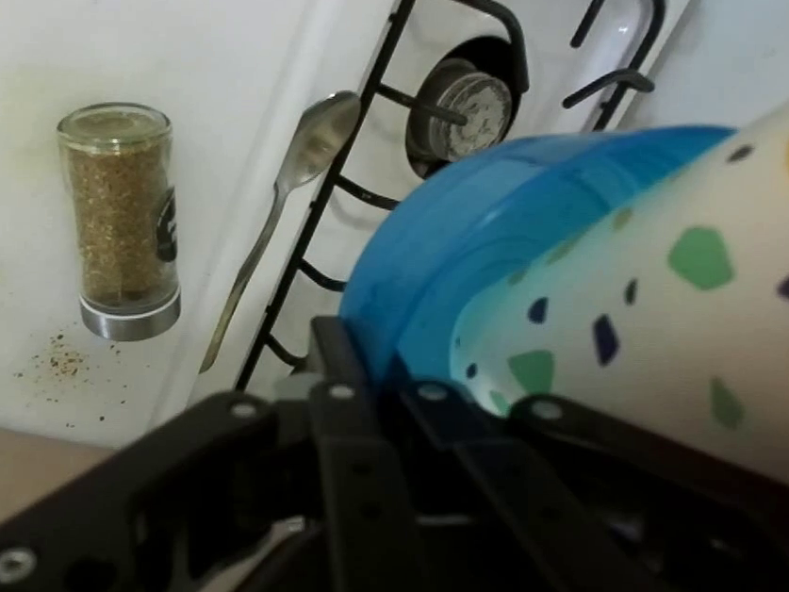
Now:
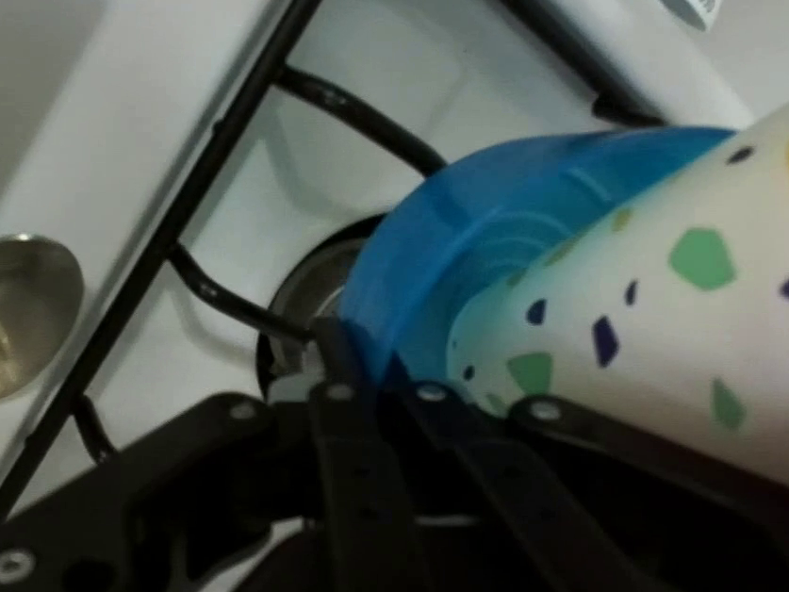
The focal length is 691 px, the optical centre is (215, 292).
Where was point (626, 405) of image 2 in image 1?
moved
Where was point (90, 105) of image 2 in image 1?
[344, 33]
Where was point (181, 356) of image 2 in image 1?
[370, 157]
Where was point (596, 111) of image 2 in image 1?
out of view
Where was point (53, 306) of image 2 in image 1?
[345, 134]
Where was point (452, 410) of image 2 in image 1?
on the gripper
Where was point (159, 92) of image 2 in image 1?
[370, 18]
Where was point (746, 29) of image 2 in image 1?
out of view
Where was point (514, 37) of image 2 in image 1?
out of view
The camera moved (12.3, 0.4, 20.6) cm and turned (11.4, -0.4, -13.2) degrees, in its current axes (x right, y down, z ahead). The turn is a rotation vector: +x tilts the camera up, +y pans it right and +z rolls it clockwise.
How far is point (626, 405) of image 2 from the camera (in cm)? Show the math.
Match in image 1: it moved, so can't triangulate
Estimated depth ≈ 12.3 cm
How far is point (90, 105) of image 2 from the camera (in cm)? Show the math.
Match in image 1: (344, 33)
Lens distortion: small
Corrected for the turn = (344, 33) rotated by (-11.4, 0.4, 13.2) degrees = (381, 214)
Parallax in x = 381 - 90 = 291 px
Pixels from centre = 381 - 215 = 166 px
Depth = (focal length * move right - pixels from centre * move ahead) / parallax = (691 * 12.3 - 166 * 20.6) / 291 = (8499.3 - 3419.6) / 291 = 5079.7 / 291 = 17.5 cm
